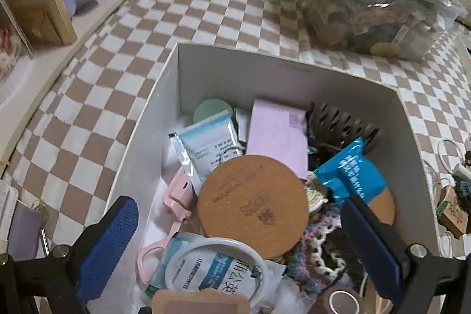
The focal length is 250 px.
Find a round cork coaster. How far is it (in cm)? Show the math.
Pixel: (253, 207)
Opposite edges: (203, 182), (307, 224)
Size in the image = √((307 - 203)² + (224 - 182)²) = 112 px
Physical size ≈ 9.7 cm
Distance = focal length · physical size / size in the image = 250 · 9.7 / 112 = 21.7 cm
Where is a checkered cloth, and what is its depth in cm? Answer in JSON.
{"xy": [232, 1], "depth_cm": 51.3}
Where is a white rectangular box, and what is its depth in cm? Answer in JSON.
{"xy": [360, 90], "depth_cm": 25.8}
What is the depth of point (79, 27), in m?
0.377
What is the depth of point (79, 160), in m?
0.264
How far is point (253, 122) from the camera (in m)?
0.263
